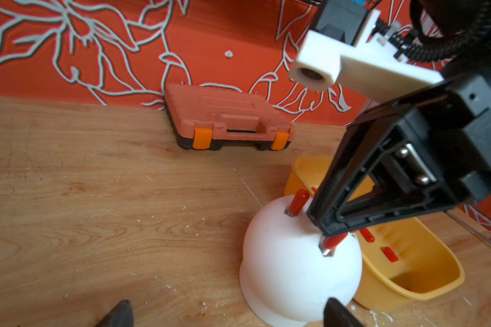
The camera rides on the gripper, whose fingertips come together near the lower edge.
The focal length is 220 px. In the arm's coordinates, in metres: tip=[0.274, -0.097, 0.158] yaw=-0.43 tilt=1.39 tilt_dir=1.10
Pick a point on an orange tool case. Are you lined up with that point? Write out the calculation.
Orange tool case: pixel (224, 119)
Where the gripper would land if it went straight down: below the image
Gap right in the image ≈ 0.015 m
Gap up in the image ≈ 0.385 m
Image right, in the arm's axes = (cos(yaw), sin(yaw)) = (cos(-0.43), sin(-0.43)) = (0.909, -0.417)
Image up, in the arm's axes = (-sin(yaw), cos(yaw)) = (0.417, 0.909)
Move = gap right × image right + gap up × image up = 0.015 × (0.909, -0.417) + 0.385 × (0.417, 0.909) = (0.174, 0.344) m
Goal = tip + move = (0.274, -0.097) + (0.174, 0.344) = (0.448, 0.247) m
Distance to move = √(0.174² + 0.344²) = 0.386 m
Lined up (within 0.02 m)? 0.386 ≥ 0.02, so no
